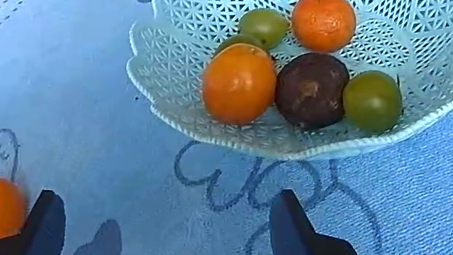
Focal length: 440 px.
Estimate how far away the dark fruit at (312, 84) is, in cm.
22.0
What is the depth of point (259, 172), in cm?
22.0
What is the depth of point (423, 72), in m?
0.212
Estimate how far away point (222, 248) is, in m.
0.198
